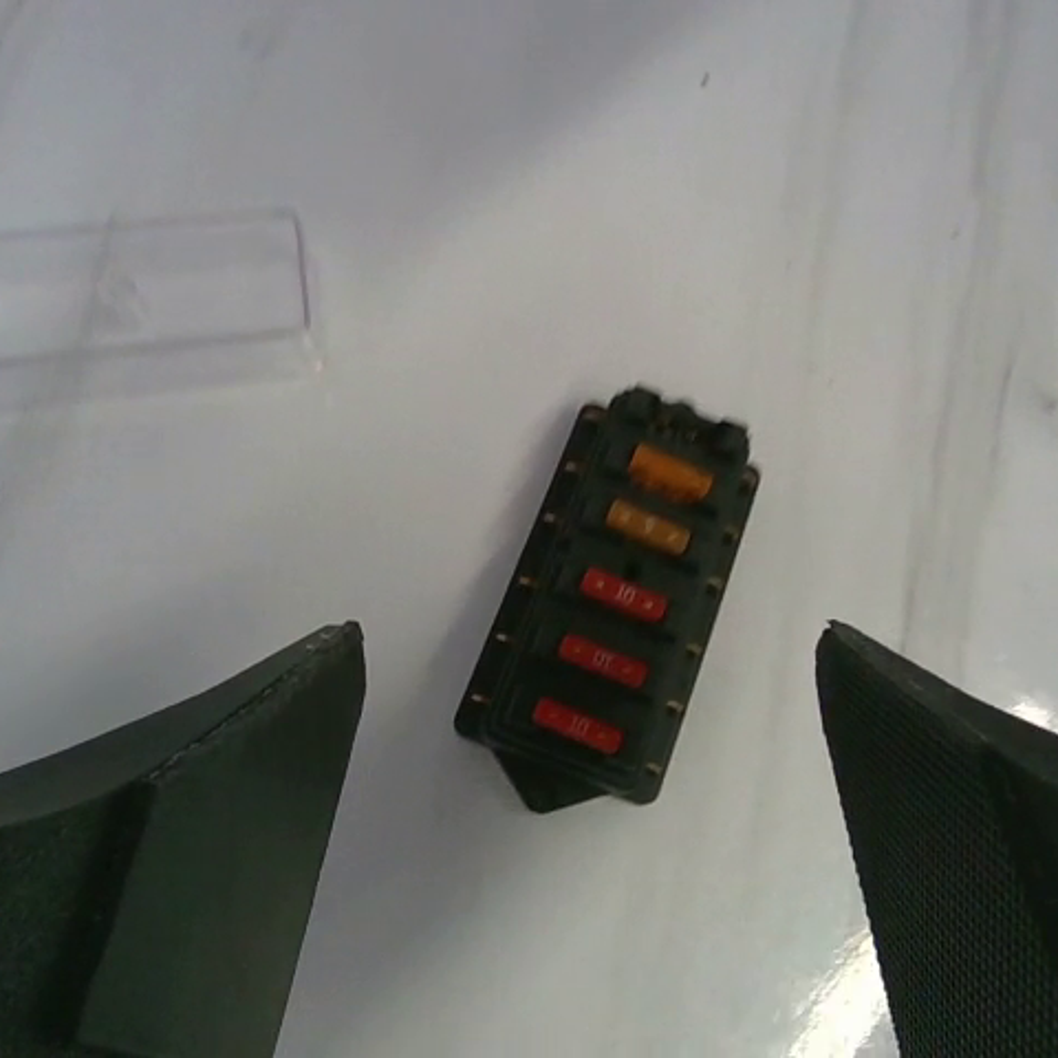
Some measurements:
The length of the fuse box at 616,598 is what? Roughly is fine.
0.10 m
